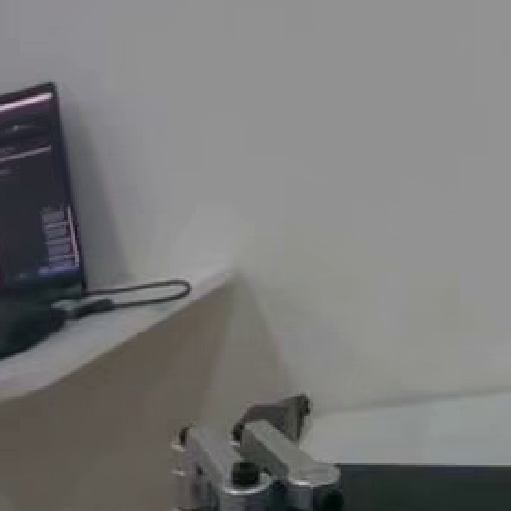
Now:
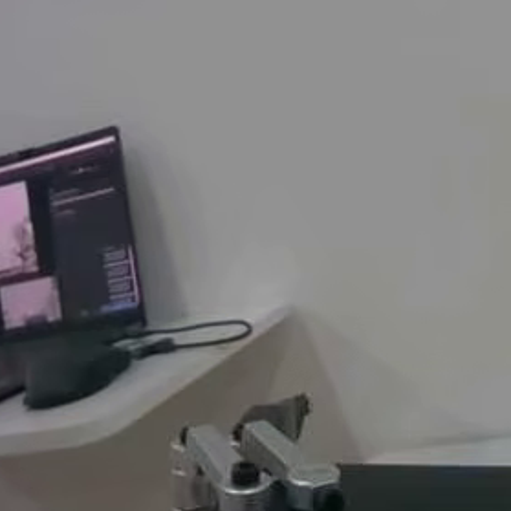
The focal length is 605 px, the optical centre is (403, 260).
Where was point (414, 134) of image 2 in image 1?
[359, 97]
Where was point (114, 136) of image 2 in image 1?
[51, 93]
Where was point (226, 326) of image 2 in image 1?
[166, 287]
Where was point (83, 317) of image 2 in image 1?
[21, 280]
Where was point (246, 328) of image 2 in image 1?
[185, 288]
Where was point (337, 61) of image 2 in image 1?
[282, 20]
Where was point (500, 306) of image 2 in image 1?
[443, 269]
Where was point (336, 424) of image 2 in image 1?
[281, 386]
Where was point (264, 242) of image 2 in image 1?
[208, 204]
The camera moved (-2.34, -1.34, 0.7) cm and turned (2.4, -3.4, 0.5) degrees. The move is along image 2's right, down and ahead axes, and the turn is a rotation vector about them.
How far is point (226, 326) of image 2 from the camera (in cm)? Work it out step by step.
In image 1: (166, 287)
Lens distortion: small
With the camera's turn undone = (166, 287) rotated by (-2.4, 3.4, -0.5) degrees = (206, 314)
Disparity in x = 206 - 226 = -20 px
Pixels from centre = 206 - 403 = -197 px
Depth = (focal length * move right - pixels from centre * move ahead) / disparity = (605 * (-2.34) - (-197) * 0.7) / (-20) = (-1415.7 - (-137.9)) / (-20) = -1277.8 / (-20) = 63.9 cm
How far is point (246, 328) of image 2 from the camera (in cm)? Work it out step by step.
In image 1: (185, 288)
Lens distortion: small
With the camera's turn undone = (185, 288) rotated by (-2.4, 3.4, -0.5) degrees = (225, 314)
Disparity in x = 225 - 246 = -21 px
Pixels from centre = 225 - 403 = -178 px
Depth = (focal length * move right - pixels from centre * move ahead) / disparity = (605 * (-2.34) - (-178) * 0.7) / (-21) = (-1415.7 - (-124.6)) / (-21) = -1291.1 / (-21) = 61.5 cm
